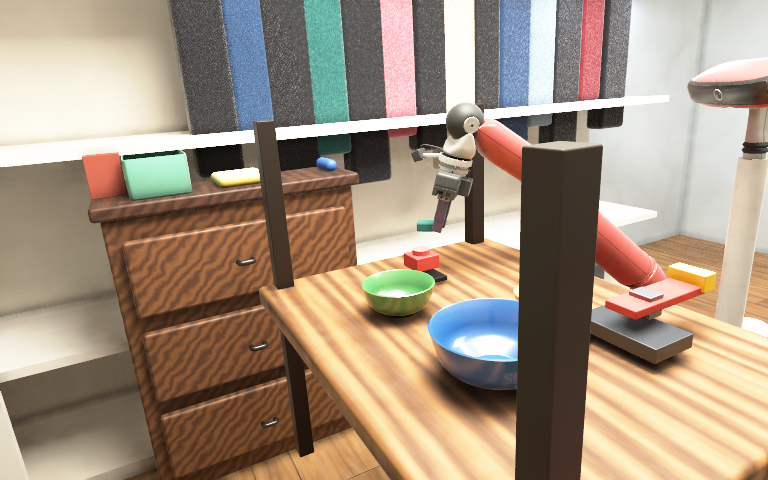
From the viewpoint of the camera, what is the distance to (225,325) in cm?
146.4

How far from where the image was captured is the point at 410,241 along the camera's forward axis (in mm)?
2380

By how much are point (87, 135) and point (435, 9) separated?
1397mm

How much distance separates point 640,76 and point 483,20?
1684 mm

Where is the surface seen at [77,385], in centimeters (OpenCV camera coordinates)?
(-122.6, 58.2, 196.2)

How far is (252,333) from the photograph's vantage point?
1.509 metres

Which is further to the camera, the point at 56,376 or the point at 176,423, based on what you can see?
the point at 56,376

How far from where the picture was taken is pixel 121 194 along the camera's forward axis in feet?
4.604

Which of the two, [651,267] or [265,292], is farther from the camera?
[651,267]

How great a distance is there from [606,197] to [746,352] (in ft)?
9.257

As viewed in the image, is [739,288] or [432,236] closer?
[739,288]

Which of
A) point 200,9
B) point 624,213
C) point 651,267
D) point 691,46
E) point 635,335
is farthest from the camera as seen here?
point 691,46

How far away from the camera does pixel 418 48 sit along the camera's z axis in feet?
6.380

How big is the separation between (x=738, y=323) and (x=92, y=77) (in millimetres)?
2084

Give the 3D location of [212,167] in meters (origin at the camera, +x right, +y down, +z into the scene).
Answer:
(-0.590, -0.249, 1.686)

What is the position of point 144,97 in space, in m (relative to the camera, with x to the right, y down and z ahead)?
(-0.899, -0.535, 1.840)

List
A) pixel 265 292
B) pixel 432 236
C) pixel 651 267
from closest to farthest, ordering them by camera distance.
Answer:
pixel 265 292
pixel 651 267
pixel 432 236

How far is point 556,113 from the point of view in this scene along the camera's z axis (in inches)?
92.80

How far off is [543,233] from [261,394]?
144.4cm

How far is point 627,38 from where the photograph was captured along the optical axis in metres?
2.462

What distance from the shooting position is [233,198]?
139.9 cm

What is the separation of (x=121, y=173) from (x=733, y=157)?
3701 millimetres

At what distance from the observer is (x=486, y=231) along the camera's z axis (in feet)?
8.092
